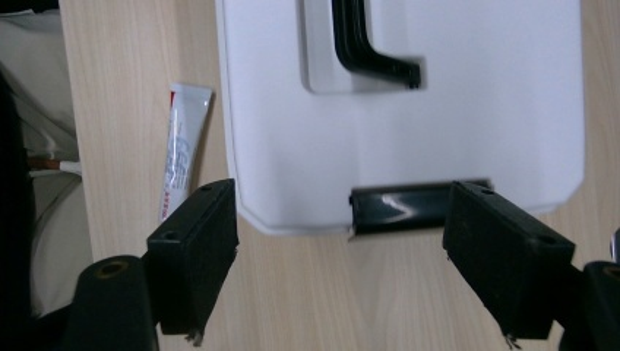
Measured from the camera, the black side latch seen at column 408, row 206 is 151mm away.
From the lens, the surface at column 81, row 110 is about 267mm away.
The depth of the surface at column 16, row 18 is 337mm.
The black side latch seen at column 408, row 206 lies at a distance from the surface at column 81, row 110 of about 276mm.
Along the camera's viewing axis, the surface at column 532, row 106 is 157mm out.
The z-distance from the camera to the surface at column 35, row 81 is 338mm.
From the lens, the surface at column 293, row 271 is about 291mm away.
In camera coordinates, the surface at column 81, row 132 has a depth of 267mm.
